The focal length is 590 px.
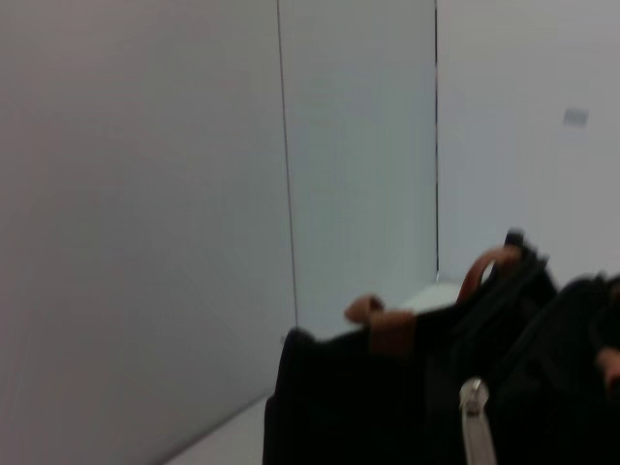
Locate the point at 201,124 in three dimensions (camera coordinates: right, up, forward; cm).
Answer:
(-8.3, 9.0, 48.1)

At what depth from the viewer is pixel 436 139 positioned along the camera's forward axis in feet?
3.07

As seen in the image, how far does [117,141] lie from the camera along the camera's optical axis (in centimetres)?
41.2

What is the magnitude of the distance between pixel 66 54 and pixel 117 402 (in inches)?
9.47

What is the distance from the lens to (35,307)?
37.0 centimetres

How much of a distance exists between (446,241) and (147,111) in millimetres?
636

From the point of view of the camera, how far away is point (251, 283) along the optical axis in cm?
54.9

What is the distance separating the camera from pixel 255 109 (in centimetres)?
54.0

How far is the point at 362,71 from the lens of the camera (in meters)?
0.72

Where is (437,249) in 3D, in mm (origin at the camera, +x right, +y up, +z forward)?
(219, -24, 968)

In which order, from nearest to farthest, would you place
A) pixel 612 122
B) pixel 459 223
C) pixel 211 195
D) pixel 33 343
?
pixel 33 343, pixel 211 195, pixel 612 122, pixel 459 223

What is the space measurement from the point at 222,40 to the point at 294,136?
130 millimetres

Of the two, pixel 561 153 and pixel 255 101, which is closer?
pixel 255 101

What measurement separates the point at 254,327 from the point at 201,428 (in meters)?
0.10

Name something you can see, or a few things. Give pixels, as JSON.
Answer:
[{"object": "bag", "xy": [387, 407]}]

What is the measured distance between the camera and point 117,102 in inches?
16.17

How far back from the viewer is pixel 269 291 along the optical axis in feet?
1.88

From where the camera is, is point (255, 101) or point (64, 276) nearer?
point (64, 276)
